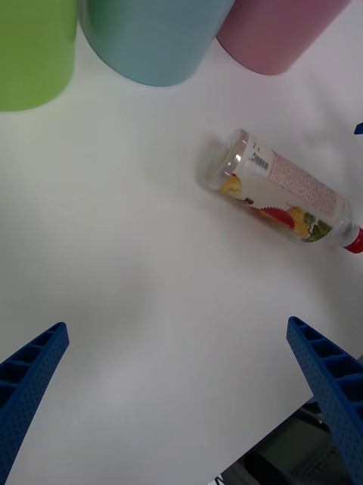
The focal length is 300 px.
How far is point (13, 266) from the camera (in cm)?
25.5
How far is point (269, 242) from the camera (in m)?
0.359
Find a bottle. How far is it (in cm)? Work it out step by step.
Location: (256, 176)
Edge pixels: (278, 223), (308, 173)
Span in pixels = sqrt((308 - 278)^2 + (223 - 173)^2) = 58 px
Actual span ≈ 6.1 cm
Depth = focal length * actual span / span in pixels = 300 * 6.1 / 58 = 31.6 cm
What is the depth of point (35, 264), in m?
0.261
